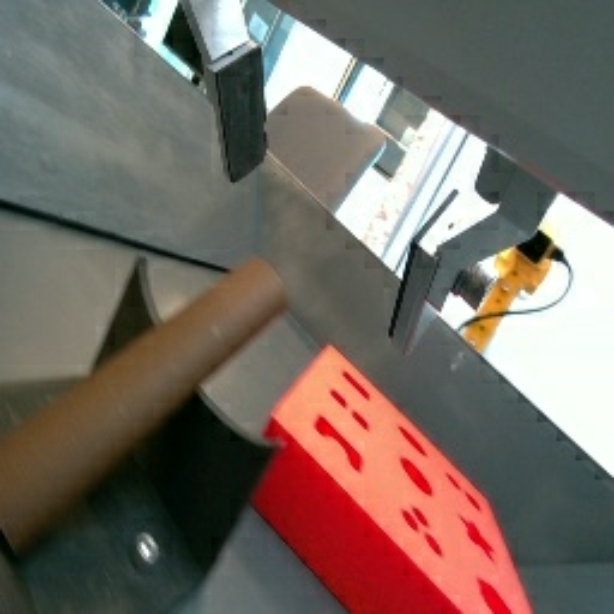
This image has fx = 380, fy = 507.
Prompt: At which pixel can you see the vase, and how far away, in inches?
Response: I can't answer that: there isn't a vase in the photo.

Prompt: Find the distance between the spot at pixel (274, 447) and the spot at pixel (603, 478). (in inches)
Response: 19.9 in

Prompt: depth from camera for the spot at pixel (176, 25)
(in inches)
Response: 119.2 in

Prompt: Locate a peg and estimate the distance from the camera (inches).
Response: (145, 396), 6.5 in

